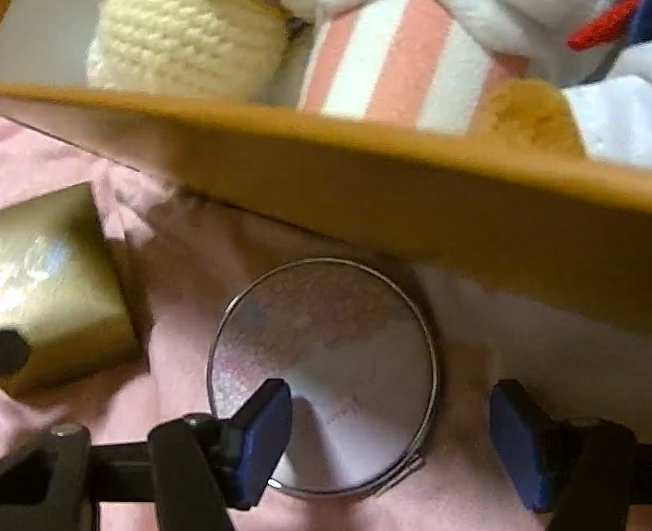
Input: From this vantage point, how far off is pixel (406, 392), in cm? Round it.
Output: approximately 16 cm
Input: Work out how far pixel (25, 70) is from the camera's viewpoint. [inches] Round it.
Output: approximately 7 in
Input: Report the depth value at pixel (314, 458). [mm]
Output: approximately 166 mm
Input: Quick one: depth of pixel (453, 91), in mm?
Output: approximately 107 mm
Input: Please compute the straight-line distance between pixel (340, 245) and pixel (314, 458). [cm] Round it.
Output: approximately 6 cm
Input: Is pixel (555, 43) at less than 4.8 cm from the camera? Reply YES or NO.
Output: NO
